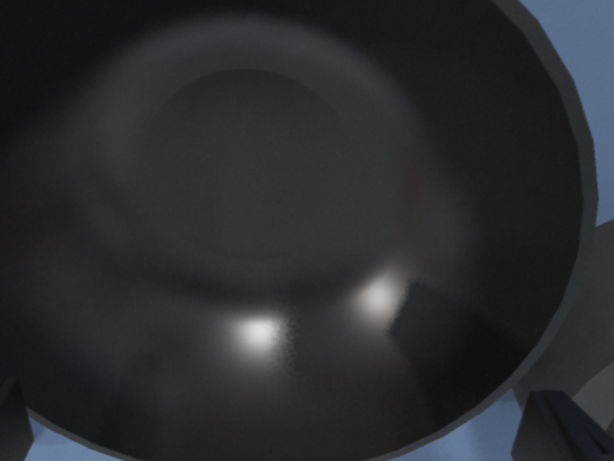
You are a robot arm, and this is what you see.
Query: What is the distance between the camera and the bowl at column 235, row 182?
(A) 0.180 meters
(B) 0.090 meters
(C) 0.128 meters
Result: A
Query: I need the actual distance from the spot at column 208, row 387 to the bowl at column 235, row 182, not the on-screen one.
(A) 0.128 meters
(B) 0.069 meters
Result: B
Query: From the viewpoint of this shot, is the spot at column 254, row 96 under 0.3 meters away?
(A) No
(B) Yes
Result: B
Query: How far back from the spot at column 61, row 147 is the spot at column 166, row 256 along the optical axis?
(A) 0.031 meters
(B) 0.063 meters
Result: A
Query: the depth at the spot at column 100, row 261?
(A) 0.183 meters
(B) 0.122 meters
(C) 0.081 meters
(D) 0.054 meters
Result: A
